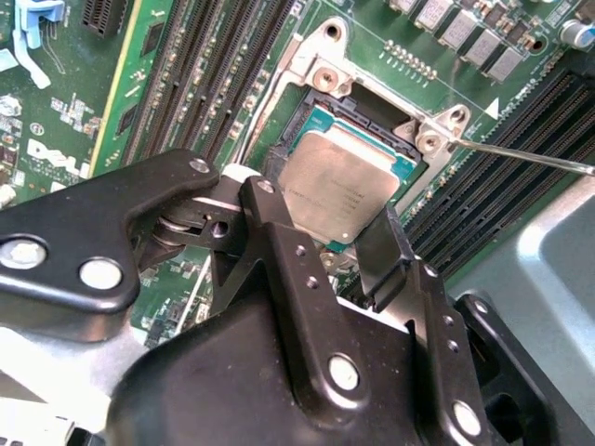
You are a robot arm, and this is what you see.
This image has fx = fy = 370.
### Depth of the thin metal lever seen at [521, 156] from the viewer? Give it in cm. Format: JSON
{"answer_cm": 11.0}

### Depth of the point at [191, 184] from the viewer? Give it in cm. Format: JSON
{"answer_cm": 9.7}

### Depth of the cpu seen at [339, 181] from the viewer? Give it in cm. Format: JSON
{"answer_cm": 13.8}

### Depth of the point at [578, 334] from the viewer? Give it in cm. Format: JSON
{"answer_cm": 13.1}

